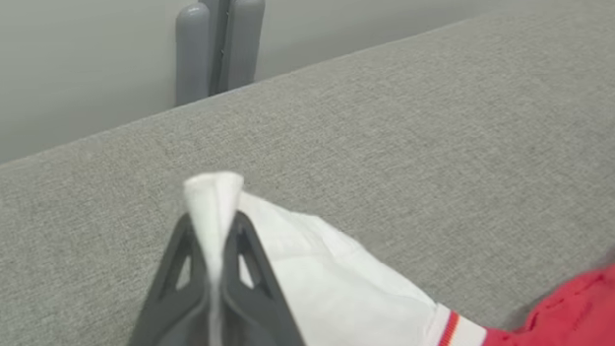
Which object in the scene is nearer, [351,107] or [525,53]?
[351,107]

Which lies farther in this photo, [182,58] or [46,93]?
[182,58]

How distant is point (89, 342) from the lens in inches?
6.83

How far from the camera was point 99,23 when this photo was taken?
1.537ft

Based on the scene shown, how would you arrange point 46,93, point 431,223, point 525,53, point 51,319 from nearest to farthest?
1. point 51,319
2. point 431,223
3. point 525,53
4. point 46,93

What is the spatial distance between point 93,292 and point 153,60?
0.407 m

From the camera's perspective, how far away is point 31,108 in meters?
0.492

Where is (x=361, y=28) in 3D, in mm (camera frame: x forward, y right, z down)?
(724, 75, -207)

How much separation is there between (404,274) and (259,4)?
43.2 cm

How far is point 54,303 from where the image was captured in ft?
0.596

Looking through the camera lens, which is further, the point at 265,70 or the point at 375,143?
the point at 265,70

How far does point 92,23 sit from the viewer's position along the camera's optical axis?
0.464 metres

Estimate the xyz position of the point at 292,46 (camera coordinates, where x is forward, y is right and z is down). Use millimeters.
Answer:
(673, -21, -171)

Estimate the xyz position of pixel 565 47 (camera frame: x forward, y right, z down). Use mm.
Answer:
(373, 179, -87)

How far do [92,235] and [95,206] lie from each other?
0.017 meters

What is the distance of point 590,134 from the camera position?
305 millimetres

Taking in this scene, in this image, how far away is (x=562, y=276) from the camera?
233mm

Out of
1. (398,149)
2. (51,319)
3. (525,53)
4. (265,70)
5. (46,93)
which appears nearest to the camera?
(51,319)

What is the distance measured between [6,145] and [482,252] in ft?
1.654

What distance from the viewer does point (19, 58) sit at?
44.3cm

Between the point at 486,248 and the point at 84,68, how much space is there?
1.433 feet

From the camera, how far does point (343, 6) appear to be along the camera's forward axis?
2.198 feet

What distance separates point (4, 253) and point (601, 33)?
0.428m
